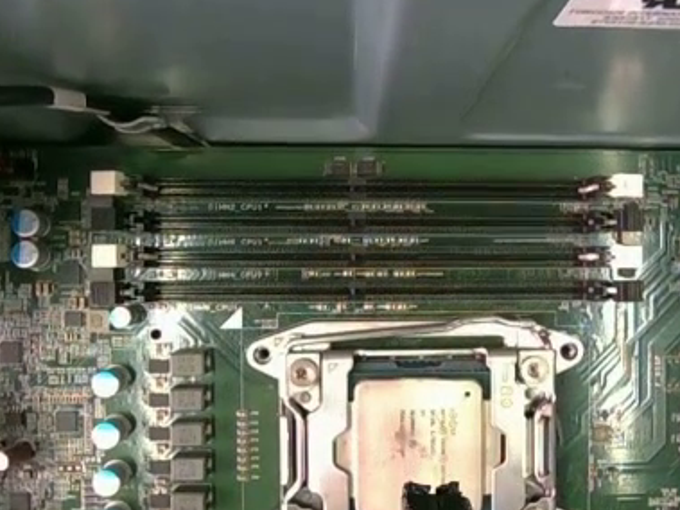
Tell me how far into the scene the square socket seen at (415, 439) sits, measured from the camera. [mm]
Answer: Approximately 211 millimetres.
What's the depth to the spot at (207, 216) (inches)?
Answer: The spot at (207, 216) sits about 8.7 inches away.
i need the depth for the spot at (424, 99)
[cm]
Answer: About 17.1 centimetres from the camera.
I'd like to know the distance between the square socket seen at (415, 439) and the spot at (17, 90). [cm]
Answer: I'd say 14.0 centimetres.
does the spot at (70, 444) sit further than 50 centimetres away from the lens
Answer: no
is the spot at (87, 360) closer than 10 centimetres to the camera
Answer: no
